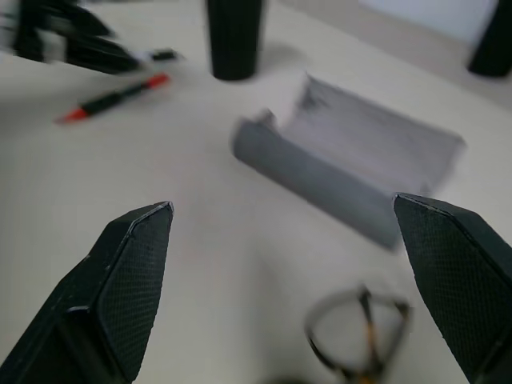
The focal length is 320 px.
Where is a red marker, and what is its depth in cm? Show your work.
Pixel: (106, 102)
Edges: (59, 121), (168, 76)
Apparent size = sqrt((168 - 59)^2 + (121 - 76)^2) = 118 px
Physical size: about 13.0 cm
Depth = focal length * physical size / apparent size = 320 * 13.0 / 118 = 35.3 cm
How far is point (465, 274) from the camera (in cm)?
6.7
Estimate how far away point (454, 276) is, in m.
0.071
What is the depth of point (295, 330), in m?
0.180
